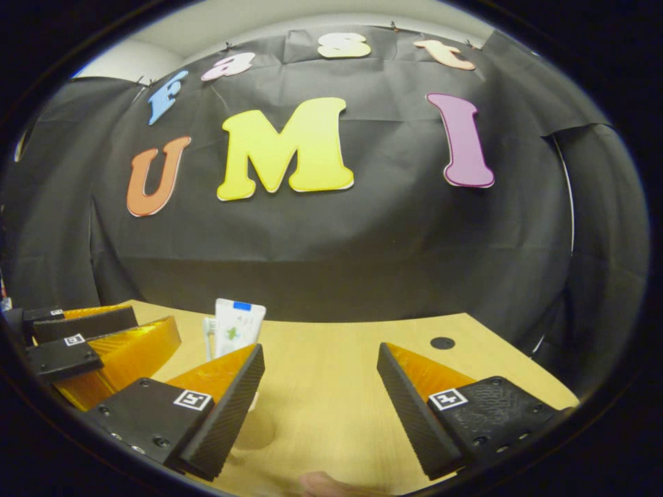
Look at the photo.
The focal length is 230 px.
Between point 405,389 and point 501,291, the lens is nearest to point 405,389.
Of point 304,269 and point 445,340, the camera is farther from point 304,269.
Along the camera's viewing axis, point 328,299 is twenty inches out.
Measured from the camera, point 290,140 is nineteen inches away.
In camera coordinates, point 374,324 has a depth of nineteen inches.
